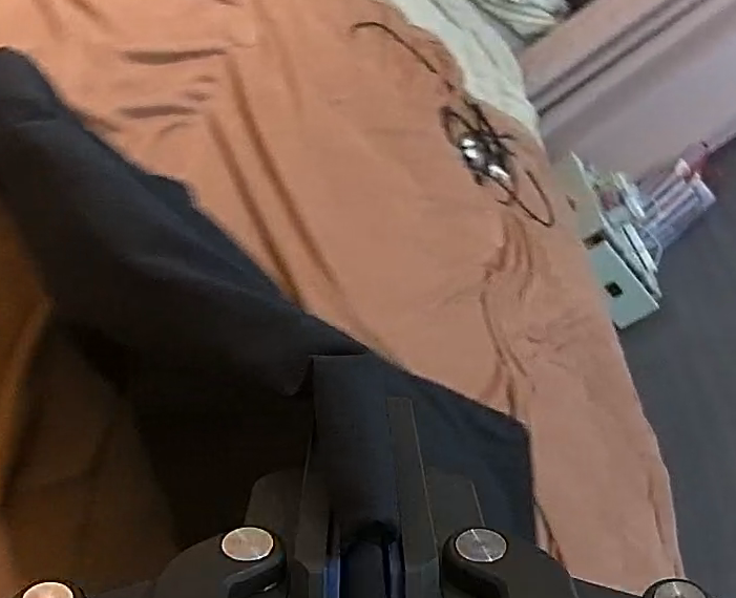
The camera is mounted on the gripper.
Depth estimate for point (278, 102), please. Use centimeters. I'd say 53.2 centimeters.
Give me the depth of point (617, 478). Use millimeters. Somewhere near 765 millimeters.
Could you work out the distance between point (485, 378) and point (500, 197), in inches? About 13.5 inches apart.
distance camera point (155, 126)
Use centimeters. 39.8 centimeters.
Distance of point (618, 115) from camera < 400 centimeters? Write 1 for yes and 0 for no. 1
